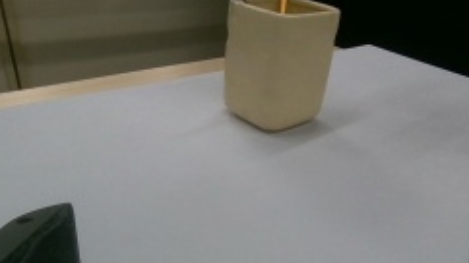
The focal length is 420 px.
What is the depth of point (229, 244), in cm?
27.0
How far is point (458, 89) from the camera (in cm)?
55.9
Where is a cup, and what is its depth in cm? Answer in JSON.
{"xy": [281, 58], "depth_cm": 36.3}
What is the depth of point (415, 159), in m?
0.386
